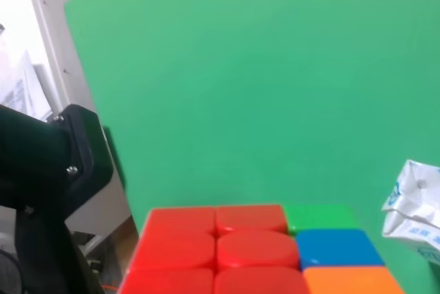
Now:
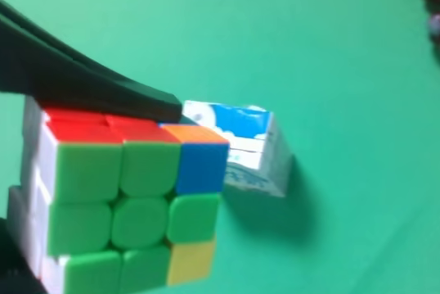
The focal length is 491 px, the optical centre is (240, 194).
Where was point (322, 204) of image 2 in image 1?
out of view
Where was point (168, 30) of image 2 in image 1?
[400, 56]
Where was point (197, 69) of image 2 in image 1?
[428, 106]
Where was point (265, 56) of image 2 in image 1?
out of view
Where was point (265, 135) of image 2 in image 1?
out of view
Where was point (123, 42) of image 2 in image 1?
[342, 68]
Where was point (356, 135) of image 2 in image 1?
out of view
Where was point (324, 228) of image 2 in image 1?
out of view
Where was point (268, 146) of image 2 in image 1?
out of view
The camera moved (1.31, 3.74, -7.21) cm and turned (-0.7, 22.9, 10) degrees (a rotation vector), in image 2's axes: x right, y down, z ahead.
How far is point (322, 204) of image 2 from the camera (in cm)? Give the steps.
In image 1: out of view, so can't triangulate
Depth by eye ≈ 41.1 cm
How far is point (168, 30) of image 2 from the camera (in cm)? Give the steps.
In image 1: (400, 56)
Lens distortion: small
Without the rotation = (400, 56) rotated by (0.7, -22.9, -10) degrees = (174, 47)
Disparity in y = 47 − 30 = 17 px
Pixels from centre = 47 − 194 = -147 px
Depth = (focal length × move down − pixels from centre × move ahead) ÷ disparity = (491 × 3.74 − (-147) × (-7.21)) ÷ 17 = (1836.34 − 1059.87) ÷ 17 = 776.47 ÷ 17 = 45.7 cm
